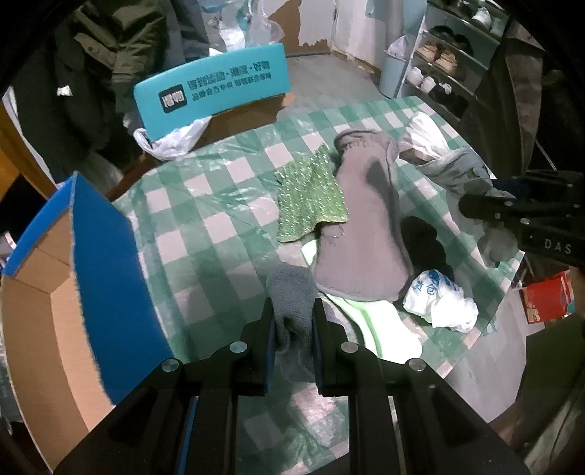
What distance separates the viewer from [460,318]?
0.168 meters

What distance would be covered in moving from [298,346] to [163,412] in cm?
7.2

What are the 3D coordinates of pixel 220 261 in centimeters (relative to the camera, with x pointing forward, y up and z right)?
(22.3, -1.6, -7.3)

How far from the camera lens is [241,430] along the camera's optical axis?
14.8 cm

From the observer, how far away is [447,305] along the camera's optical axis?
0.168 metres

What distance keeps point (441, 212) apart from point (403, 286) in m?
0.156

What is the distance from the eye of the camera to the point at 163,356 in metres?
0.157

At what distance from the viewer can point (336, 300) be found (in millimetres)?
211

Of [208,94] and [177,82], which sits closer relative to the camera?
[177,82]

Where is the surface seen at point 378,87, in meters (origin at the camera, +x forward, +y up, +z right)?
(1.078, 1.011, 0.552)

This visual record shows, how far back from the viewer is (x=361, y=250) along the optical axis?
0.682ft

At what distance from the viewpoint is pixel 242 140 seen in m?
0.279

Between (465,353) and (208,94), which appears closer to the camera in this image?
(465,353)

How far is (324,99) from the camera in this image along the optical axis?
37.71 inches

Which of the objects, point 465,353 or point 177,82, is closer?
point 465,353

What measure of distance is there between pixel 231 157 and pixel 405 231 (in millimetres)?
237

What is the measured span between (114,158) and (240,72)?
546 millimetres

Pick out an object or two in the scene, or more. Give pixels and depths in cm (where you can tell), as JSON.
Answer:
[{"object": "pale green cloth", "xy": [369, 322], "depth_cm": 19.1}, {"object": "green check tablecloth", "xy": [205, 204], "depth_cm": 24.8}, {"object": "green glittery cloth", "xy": [311, 197], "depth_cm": 22.2}, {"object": "crumpled white bag", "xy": [439, 303], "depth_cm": 17.1}, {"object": "long grey garment", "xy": [362, 226], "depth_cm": 21.1}, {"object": "open cardboard box", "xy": [40, 292]}]
